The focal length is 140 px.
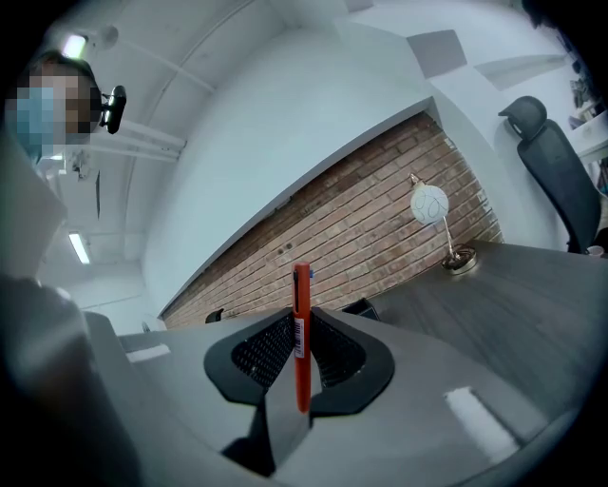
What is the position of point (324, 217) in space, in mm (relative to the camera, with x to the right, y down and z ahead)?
(103, -116, 745)

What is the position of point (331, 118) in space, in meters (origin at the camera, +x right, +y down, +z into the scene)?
(0.125, -0.575, 0.557)

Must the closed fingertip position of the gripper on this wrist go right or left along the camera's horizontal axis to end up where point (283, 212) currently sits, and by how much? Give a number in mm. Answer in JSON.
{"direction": "left", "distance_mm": 120}

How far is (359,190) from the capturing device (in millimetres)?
666

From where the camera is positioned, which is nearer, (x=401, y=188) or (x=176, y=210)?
(x=401, y=188)

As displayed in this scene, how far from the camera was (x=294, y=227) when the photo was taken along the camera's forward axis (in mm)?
818

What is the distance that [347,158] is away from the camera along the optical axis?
2.210ft

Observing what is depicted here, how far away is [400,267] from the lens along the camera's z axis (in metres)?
0.605

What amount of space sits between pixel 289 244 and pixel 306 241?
0.112m

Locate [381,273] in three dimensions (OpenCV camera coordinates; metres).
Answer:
(0.375, 0.168, 0.642)

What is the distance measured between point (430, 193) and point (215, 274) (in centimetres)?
153.7

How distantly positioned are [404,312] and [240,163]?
1.111 meters

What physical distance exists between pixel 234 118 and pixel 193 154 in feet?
2.025

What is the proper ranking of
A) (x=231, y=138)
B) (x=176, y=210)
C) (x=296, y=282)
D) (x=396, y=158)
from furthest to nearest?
(x=176, y=210)
(x=231, y=138)
(x=396, y=158)
(x=296, y=282)

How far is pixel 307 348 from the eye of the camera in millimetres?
97

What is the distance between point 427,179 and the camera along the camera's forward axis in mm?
528

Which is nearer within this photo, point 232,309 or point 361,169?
point 361,169

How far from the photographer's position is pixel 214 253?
951 millimetres

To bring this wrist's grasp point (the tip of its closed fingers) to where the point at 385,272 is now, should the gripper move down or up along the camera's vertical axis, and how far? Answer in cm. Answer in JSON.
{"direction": "down", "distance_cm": 10.9}

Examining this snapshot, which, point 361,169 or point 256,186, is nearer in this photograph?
point 361,169

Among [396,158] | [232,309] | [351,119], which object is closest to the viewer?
[351,119]

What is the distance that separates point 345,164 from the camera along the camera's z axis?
2.235 feet

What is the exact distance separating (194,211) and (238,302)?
2.837 ft

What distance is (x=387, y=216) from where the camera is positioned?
2.038ft

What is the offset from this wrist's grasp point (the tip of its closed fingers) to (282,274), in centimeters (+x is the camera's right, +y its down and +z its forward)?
(-13.1, 16.6, 76.2)

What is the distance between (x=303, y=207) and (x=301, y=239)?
0.177 meters

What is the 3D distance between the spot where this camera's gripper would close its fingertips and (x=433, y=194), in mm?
527
